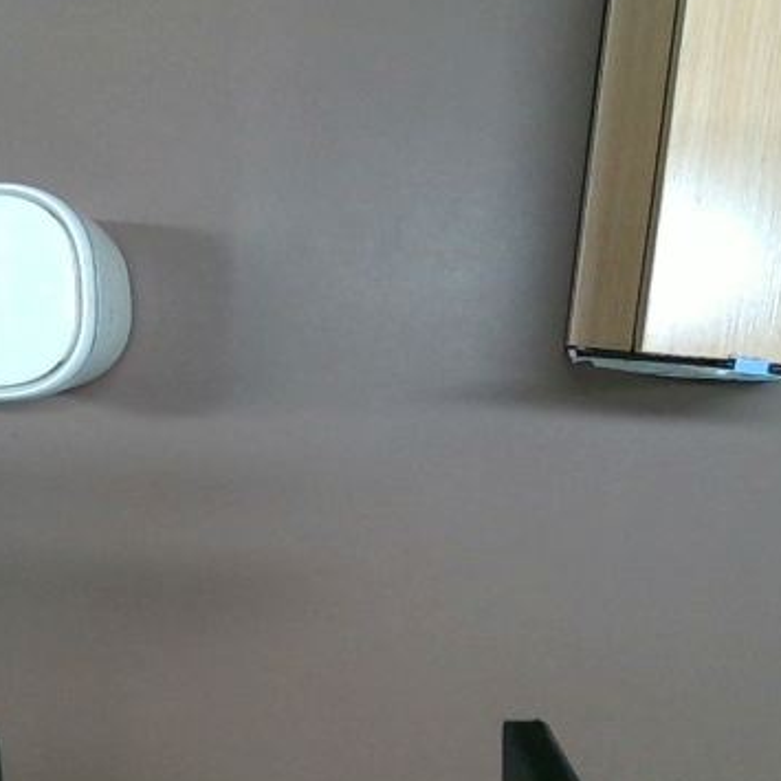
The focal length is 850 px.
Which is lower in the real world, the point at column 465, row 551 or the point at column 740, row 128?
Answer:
point at column 465, row 551
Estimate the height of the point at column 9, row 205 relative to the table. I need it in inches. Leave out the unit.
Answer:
5.3
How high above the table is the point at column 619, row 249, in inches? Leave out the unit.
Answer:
0.9
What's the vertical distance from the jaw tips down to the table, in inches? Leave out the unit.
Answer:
19.6
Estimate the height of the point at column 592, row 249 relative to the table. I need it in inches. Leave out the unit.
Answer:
0.6
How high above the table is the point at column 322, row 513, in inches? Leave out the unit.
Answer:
0.0
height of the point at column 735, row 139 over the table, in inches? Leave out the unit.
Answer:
6.4
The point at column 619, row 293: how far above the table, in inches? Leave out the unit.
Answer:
0.9
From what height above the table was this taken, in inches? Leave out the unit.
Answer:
25.5
